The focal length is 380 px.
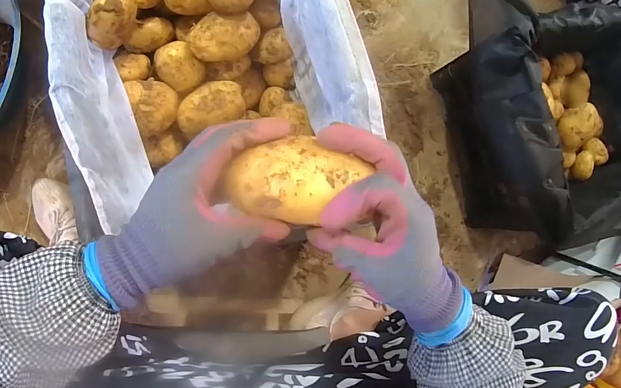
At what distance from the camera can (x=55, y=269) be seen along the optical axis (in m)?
0.211

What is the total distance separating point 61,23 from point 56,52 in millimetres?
40

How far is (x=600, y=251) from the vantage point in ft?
2.302

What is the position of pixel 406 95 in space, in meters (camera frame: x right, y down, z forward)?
(0.196, -0.195, 0.729)

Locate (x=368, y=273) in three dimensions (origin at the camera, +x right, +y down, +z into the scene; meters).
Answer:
(0.041, 0.054, 0.259)

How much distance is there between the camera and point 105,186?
1.228 feet

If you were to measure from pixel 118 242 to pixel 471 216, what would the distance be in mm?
711

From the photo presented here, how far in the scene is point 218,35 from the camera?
49.3 centimetres

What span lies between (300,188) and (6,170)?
698 millimetres

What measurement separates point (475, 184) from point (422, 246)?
1.746 ft

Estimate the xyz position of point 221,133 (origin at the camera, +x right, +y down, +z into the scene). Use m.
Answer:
(-0.058, -0.040, 0.245)

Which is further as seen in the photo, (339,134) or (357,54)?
(357,54)

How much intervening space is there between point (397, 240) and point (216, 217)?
4.82 inches

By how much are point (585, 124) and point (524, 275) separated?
357mm

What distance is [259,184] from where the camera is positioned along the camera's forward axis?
9.84 inches

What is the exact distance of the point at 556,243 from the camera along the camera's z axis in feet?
1.723

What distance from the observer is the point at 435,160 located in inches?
29.73

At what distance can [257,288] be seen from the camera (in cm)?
67.1

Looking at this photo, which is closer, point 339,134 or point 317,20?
point 339,134

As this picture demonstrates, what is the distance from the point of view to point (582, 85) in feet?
2.403
